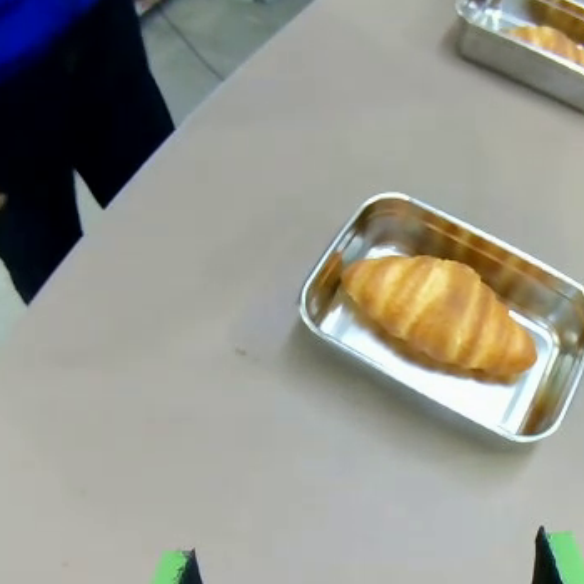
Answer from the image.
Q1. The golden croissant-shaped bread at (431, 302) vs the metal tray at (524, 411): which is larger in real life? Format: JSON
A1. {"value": "metal tray"}

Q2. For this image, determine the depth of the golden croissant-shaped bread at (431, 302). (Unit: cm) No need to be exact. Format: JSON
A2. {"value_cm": 40}

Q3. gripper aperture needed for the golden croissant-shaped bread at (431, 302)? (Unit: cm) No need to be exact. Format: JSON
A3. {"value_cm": 7}

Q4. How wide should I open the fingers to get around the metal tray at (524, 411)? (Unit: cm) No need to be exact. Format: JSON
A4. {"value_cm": 12}

